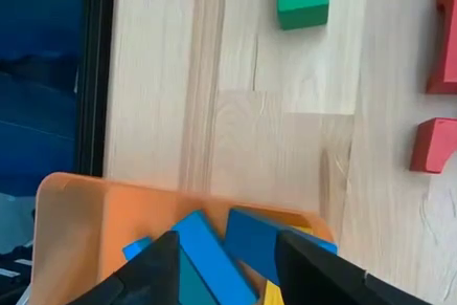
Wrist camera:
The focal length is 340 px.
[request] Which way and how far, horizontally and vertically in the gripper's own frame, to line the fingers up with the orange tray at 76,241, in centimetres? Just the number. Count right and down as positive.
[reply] -10.7, 7.6
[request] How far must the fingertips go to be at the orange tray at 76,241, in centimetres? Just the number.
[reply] 19.1
